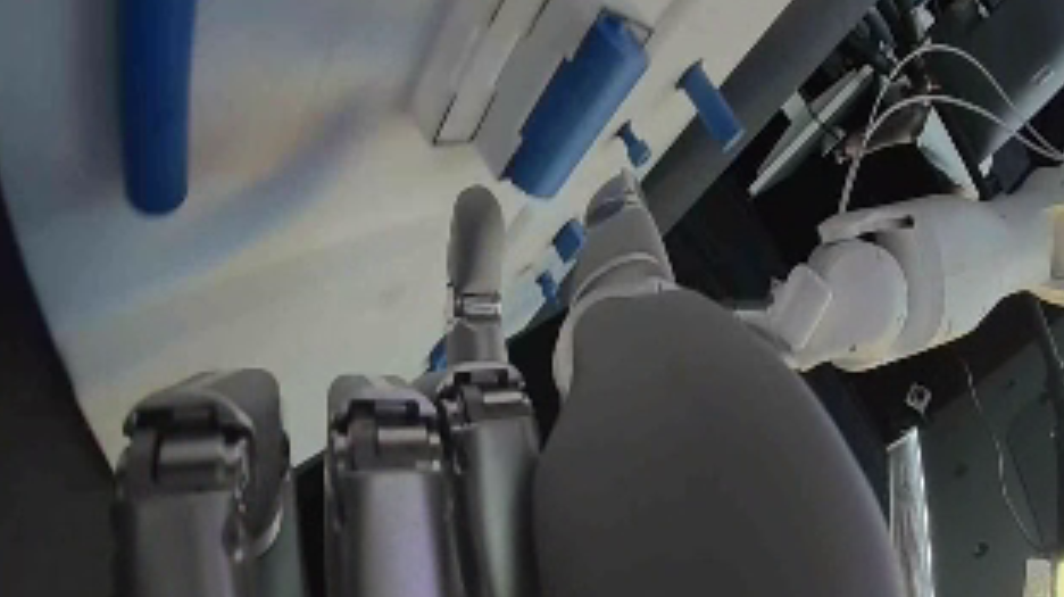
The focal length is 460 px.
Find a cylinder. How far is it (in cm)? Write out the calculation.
Position in the image: (578, 104)
Endpoints: (516, 186), (633, 26)
Size in the image = sqrt((633 - 516)**2 + (186 - 26)**2) = 198 px
Real size ~ 6.1 cm
Depth = focal length * real size / size in the image = 460 * 6.1 / 198 = 14.2 cm
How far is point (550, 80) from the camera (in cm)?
13.9
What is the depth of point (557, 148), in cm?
15.5
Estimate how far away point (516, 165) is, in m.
0.160
